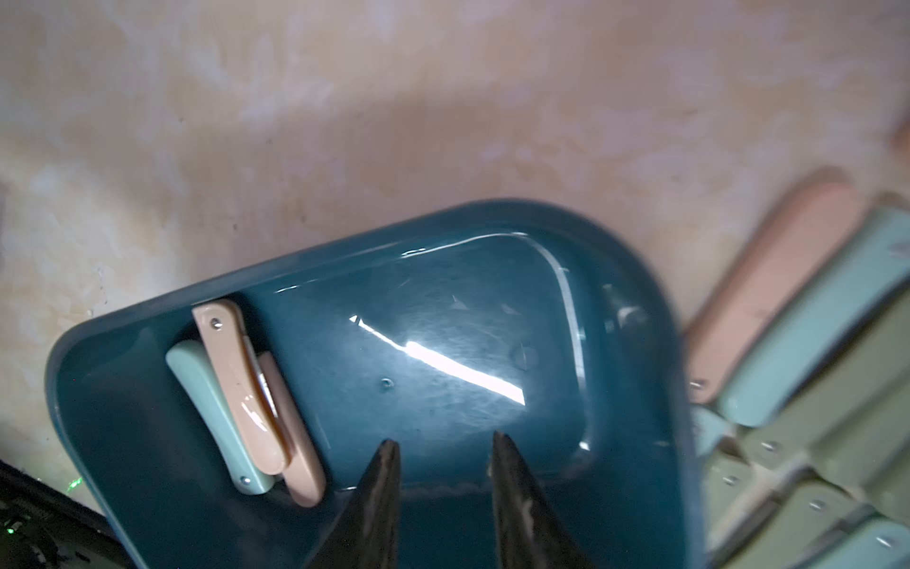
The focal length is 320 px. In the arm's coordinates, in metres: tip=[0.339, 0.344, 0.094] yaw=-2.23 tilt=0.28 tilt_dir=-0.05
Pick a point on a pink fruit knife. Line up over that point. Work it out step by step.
Pink fruit knife: pixel (236, 384)
Spot straight below the gripper: (473, 349)
Error right in the image ~ -0.124 m
Error up in the image ~ -0.019 m
Image right, in the arm's axes = (cos(yaw), sin(yaw)) = (cos(-2.23), sin(-2.23)) = (-0.612, -0.790)
Image up, in the arm's axes = (-sin(yaw), cos(yaw)) = (0.790, -0.612)
Move = error right * image right + error up * image up = -0.124 * (-0.612, -0.790) + (-0.019) * (0.790, -0.612) = (0.061, 0.110) m
New position = tip + move = (0.339, 0.344) + (0.061, 0.110) = (0.400, 0.454) m
Length of the move = sqrt(0.061**2 + 0.110**2) = 0.126 m
Lined up already (within 0.02 m)? 0.126 >= 0.02, so no
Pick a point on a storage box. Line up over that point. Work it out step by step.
Storage box: pixel (433, 320)
Spot straight below the gripper: (473, 349)
Error right in the image ~ -0.021 m
Error up in the image ~ 0.014 m
Image right, in the arm's axes = (cos(yaw), sin(yaw)) = (cos(-2.23), sin(-2.23)) = (-0.612, -0.790)
Image up, in the arm's axes = (-sin(yaw), cos(yaw)) = (0.790, -0.612)
Move = error right * image right + error up * image up = -0.021 * (-0.612, -0.790) + 0.014 * (0.790, -0.612) = (0.024, 0.008) m
New position = tip + move = (0.339, 0.344) + (0.024, 0.008) = (0.363, 0.352) m
Length of the move = sqrt(0.024**2 + 0.008**2) = 0.025 m
Lined up already (within 0.02 m)? 0.025 >= 0.02, so no
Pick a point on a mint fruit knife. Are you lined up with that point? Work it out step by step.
Mint fruit knife: pixel (211, 408)
Spot straight below the gripper: (473, 349)
Error right in the image ~ -0.142 m
Error up in the image ~ -0.034 m
Image right, in the arm's axes = (cos(yaw), sin(yaw)) = (cos(-2.23), sin(-2.23)) = (-0.612, -0.790)
Image up, in the arm's axes = (-sin(yaw), cos(yaw)) = (0.790, -0.612)
Move = error right * image right + error up * image up = -0.142 * (-0.612, -0.790) + (-0.034) * (0.790, -0.612) = (0.060, 0.133) m
New position = tip + move = (0.339, 0.344) + (0.060, 0.133) = (0.399, 0.477) m
Length of the move = sqrt(0.060**2 + 0.133**2) = 0.146 m
Lined up (within 0.02 m)? 0.146 >= 0.02, so no
